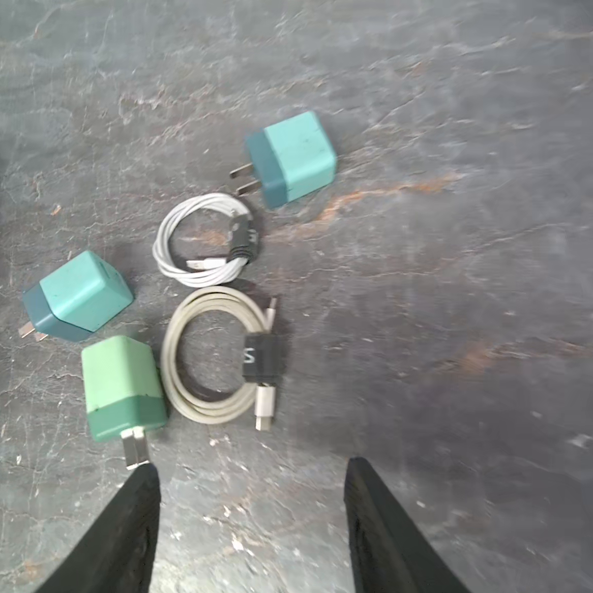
Q: If the gripper travels 2 inches the way it's pointing, do its fingertips pass the point level with the teal charger at (84, 293)? Yes or no?
A: No.
Q: Does the teal charger at (84, 293) have to be shifted right or left in the frame to come in line with the gripper?
A: Right.
Q: Is the end effector offset to the right relative to the green charger at (124, 395)? Yes or no?
A: Yes.
Q: quick one: in the image, would the teal charger at (84, 293) go down or up to get to the green charger at (124, 395)?
A: Down.
